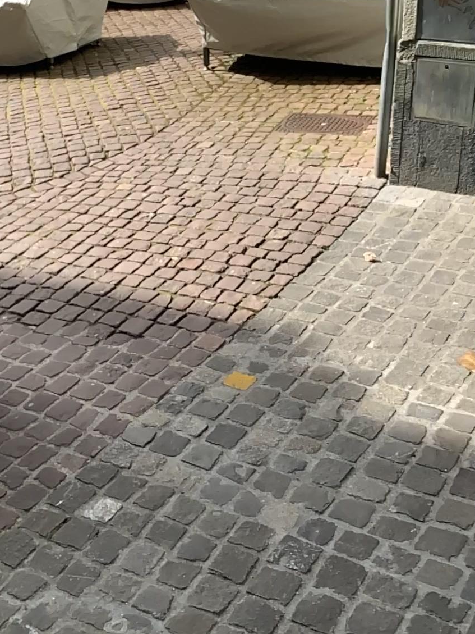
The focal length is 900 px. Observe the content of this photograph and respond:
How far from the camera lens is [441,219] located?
13.4 ft

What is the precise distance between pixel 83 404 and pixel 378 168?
7.14 feet

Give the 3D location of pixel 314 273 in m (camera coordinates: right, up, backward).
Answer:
(0.32, 0.18, -3.68)

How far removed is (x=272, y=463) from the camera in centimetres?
260

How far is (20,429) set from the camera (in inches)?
110

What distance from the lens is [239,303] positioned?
350 centimetres

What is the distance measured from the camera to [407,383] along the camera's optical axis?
2934 millimetres

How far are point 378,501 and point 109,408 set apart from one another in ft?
3.04

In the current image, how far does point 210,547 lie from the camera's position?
2291 mm

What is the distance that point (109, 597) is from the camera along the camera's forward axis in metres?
2.15

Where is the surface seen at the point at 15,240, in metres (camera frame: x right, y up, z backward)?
(-1.03, 0.36, -4.14)

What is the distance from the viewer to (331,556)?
2.25 meters

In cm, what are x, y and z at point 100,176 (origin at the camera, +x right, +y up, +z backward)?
(-75, 76, -484)

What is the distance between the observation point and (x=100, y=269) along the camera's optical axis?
383 cm
